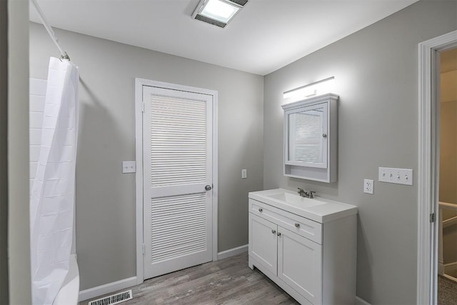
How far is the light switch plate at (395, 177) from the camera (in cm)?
165.8
